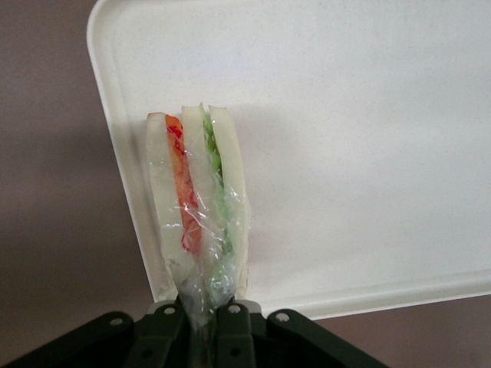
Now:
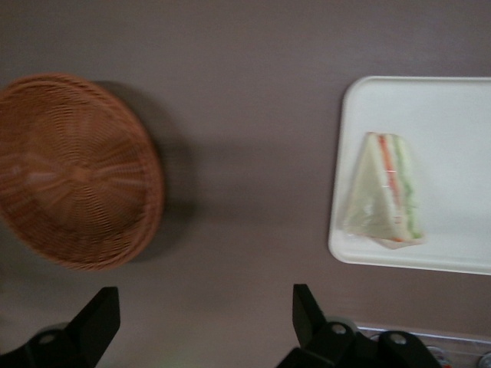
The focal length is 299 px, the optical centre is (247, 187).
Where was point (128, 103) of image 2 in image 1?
out of view
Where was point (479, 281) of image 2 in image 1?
[398, 311]
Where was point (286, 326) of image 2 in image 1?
out of view
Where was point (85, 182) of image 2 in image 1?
out of view
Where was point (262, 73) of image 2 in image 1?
out of view
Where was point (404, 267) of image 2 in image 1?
hidden
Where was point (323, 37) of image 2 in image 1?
out of view
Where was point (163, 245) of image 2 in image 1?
out of view
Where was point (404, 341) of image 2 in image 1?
on the gripper
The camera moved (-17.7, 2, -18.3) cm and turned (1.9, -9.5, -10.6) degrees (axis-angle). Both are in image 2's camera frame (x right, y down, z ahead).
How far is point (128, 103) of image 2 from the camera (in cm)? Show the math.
Match in image 1: out of view, so can't triangulate
Estimated depth ~ 44.0 cm
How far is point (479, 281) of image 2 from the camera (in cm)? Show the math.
Match in image 1: (398, 311)
Lens distortion: small
Without the rotation = (398, 311) rotated by (-1.9, 9.5, 10.6) degrees = (439, 370)
Parallax in y = 370 - 281 = 89 px
Pixels from centre = 370 - 187 = 183 px
Depth = (focal length * move down - pixels from centre * move ahead) / parallax = (299 * 2 - 183 * (-18.3)) / 89 = (598 - (-3348.9)) / 89 = 3946.9 / 89 = 44.3 cm
